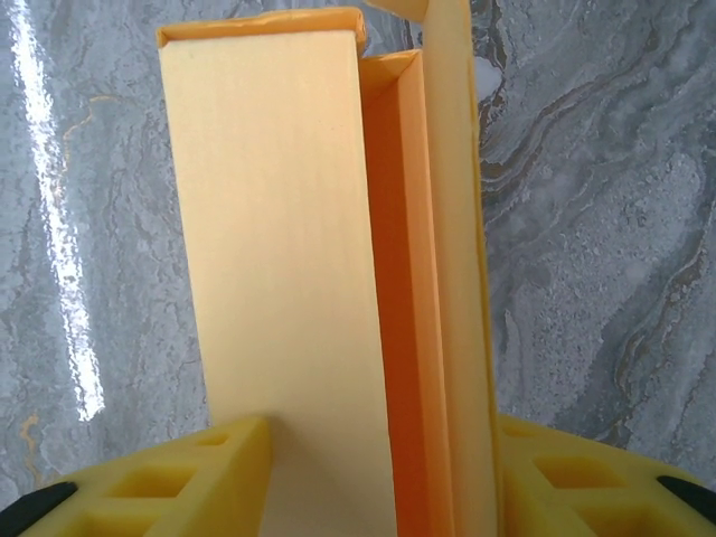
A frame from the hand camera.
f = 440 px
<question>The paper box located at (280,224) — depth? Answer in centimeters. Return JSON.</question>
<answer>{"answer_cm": 8.4}</answer>
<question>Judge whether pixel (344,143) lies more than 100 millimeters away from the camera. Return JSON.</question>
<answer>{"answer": false}</answer>
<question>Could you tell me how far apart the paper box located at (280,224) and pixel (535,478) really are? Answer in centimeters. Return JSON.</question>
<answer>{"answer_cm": 6.0}</answer>
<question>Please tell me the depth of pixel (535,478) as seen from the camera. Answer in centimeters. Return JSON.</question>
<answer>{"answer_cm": 6.3}</answer>
